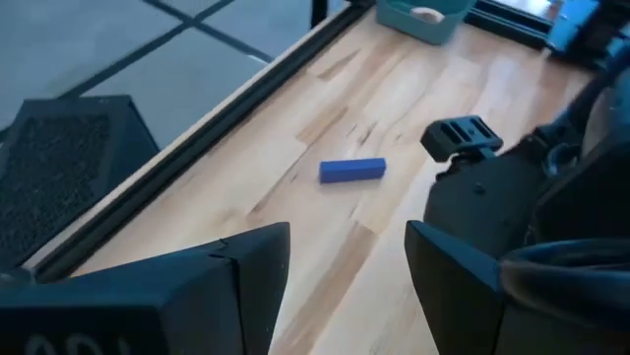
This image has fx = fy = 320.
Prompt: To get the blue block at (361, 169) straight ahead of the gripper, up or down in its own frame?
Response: It's down in the gripper's frame.

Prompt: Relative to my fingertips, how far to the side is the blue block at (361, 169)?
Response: It comes to 3.9 cm to the right.

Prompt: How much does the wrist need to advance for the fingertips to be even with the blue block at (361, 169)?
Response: Roughly 25.2 cm.

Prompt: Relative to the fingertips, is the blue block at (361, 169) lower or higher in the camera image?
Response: In the camera image, the blue block at (361, 169) appears higher than the fingertips.

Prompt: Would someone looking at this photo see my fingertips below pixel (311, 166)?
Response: Yes.

